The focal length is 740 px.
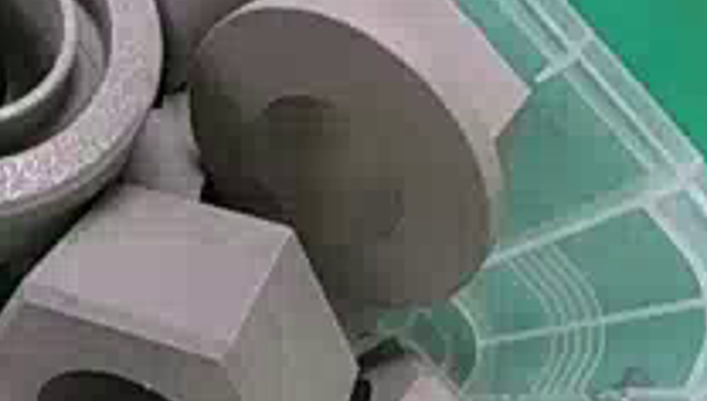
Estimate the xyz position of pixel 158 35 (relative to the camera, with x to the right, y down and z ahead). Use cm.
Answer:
(-5.0, -4.2, 18.5)

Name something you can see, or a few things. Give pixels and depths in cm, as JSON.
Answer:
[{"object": "hex nut", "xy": [130, 300], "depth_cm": 16.2}]

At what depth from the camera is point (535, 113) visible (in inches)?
8.92

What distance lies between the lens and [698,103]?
18.04 inches

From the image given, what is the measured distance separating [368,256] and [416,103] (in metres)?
0.055

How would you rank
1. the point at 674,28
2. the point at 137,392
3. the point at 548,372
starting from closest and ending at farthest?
1. the point at 137,392
2. the point at 548,372
3. the point at 674,28

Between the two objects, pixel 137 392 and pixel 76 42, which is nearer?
pixel 76 42

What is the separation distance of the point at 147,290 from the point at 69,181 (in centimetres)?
3.1

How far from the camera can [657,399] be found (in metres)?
0.216

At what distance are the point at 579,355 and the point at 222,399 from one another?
14.7 centimetres

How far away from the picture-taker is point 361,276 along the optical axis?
0.217m

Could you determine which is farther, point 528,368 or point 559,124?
point 528,368

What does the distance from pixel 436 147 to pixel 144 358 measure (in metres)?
0.083

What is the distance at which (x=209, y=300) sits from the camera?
0.164 m

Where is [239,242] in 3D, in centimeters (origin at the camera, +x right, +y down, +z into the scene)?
(-2.8, 1.1, 18.1)

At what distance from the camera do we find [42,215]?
16.9cm

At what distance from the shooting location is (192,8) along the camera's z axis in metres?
0.215

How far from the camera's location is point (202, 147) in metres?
0.221
